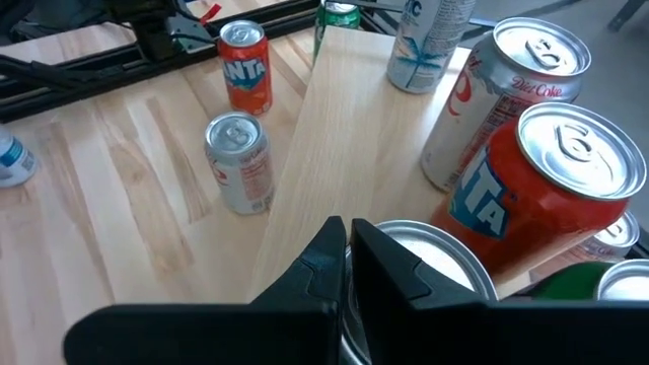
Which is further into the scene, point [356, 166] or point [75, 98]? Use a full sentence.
Given point [356, 166] and point [75, 98], the farther one from the lens is point [75, 98].
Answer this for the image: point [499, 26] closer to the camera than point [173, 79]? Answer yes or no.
yes
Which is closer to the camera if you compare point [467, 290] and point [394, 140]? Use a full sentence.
Between point [467, 290] and point [394, 140], the one that comes first in depth is point [467, 290].
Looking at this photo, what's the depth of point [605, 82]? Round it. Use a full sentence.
The photo places point [605, 82] at a depth of 193 cm.
